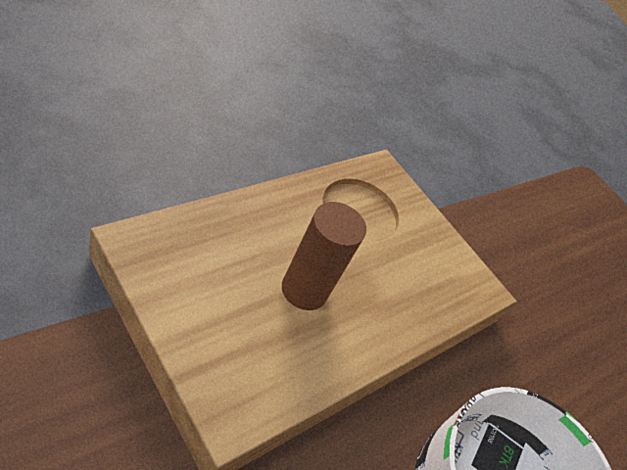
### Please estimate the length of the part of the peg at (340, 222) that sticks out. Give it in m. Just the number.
0.051

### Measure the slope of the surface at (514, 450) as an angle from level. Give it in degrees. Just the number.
0

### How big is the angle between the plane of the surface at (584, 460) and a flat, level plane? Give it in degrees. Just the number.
89

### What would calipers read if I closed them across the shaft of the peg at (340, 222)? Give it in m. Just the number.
0.023

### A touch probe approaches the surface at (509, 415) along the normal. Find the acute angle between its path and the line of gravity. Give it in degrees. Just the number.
88

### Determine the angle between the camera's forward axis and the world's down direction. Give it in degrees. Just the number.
43

